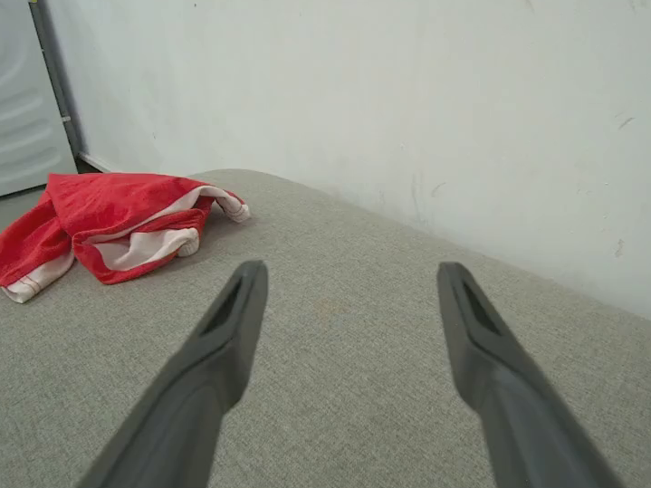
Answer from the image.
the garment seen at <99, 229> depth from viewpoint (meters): 0.372
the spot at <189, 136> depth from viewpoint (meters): 1.032
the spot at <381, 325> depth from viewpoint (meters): 0.317
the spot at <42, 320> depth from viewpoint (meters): 0.342
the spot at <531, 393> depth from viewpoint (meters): 0.072
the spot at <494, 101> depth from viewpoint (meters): 0.478
